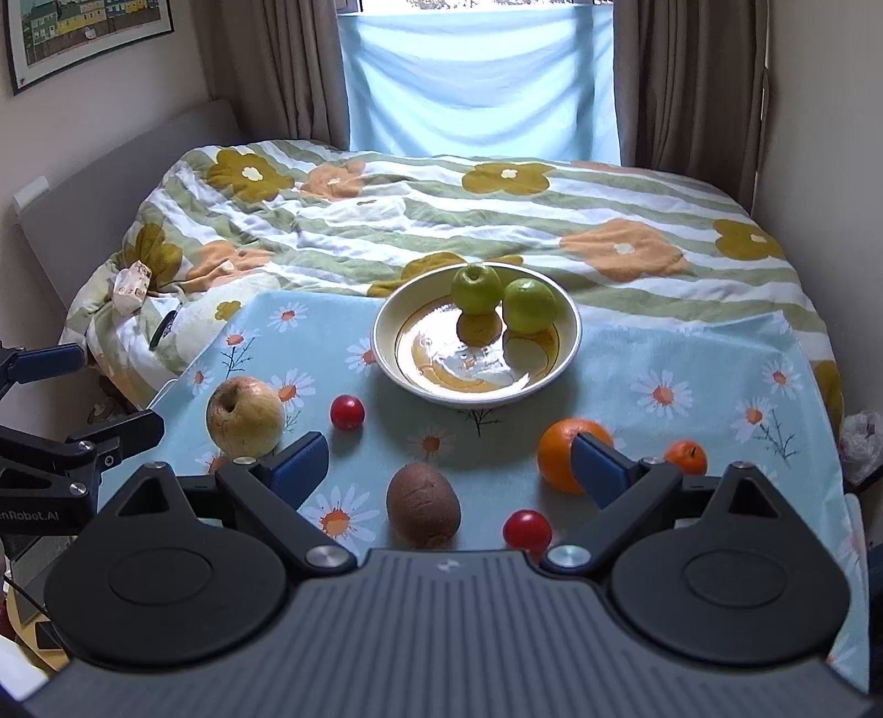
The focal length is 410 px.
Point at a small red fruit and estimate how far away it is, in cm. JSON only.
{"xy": [347, 412], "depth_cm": 33.7}
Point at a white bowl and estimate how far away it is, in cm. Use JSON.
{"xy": [418, 347], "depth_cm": 40.5}
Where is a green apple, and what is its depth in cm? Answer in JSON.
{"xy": [476, 288], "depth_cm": 40.4}
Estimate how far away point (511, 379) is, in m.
0.363
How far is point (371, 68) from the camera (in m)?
1.409
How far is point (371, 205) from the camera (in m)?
1.091
